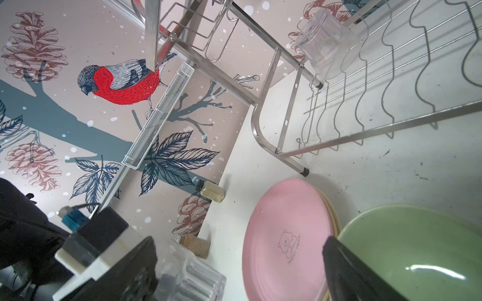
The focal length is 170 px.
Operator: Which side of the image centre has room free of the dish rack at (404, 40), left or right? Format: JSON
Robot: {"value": "left"}
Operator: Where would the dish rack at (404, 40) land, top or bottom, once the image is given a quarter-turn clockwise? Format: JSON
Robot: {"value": "bottom"}
